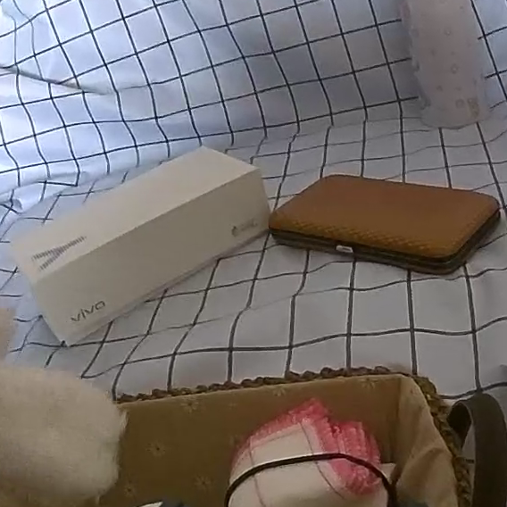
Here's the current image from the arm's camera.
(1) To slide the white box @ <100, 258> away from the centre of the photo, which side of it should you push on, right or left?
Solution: Right
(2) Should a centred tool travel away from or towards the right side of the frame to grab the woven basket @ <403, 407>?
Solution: Towards
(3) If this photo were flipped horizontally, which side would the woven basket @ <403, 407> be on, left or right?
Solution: Left
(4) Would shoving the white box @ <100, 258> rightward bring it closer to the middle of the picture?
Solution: Yes
